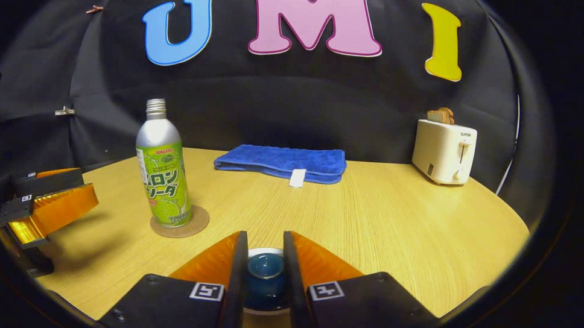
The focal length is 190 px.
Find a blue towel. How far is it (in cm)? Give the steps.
Position in the image: (267, 160)
Edges: (215, 160), (345, 167)
Apparent span = √((345 − 215)² + (167 − 160)²) = 130 px
Physical span ≈ 37.3 cm
Distance from the camera = focal length × physical span ÷ apparent span = 190 × 37.3 ÷ 130 = 54.5 cm
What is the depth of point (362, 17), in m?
0.360
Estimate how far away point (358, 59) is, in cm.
43.8
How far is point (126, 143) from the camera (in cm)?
73.2
